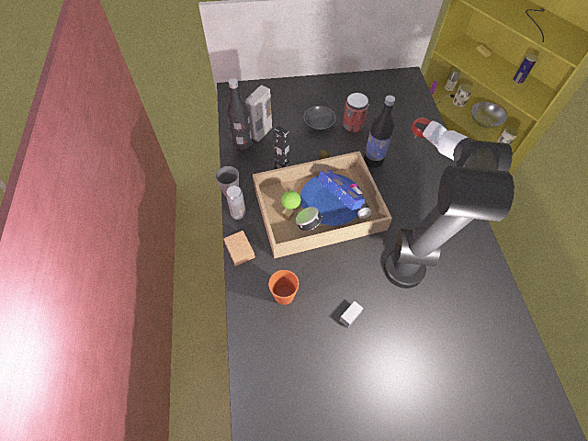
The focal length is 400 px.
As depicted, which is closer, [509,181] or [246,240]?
[509,181]

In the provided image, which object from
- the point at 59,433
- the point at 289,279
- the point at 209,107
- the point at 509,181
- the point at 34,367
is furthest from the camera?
the point at 209,107

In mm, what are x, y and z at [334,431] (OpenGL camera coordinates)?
(107, -553, -1038)

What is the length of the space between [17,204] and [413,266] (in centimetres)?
100.2

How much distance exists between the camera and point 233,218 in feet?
4.493

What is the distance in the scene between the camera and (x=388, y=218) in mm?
1294

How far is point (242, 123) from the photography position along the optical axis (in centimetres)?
141.3

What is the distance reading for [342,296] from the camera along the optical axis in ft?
4.042

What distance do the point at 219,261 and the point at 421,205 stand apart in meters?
1.124

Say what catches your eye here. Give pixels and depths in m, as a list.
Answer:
- cup [227, 177]: 1.417 m
- bottle [238, 118]: 1.390 m
- box [239, 248]: 1.276 m

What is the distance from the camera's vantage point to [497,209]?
28.45 inches

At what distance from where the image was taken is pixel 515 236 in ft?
7.171

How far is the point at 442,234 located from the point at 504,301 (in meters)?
0.503

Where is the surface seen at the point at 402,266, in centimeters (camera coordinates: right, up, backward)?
(32.9, -14.0, -119.5)

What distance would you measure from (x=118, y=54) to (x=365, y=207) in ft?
3.697

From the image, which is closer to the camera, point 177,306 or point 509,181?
point 509,181

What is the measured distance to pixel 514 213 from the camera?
2.264m

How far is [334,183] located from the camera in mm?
1330
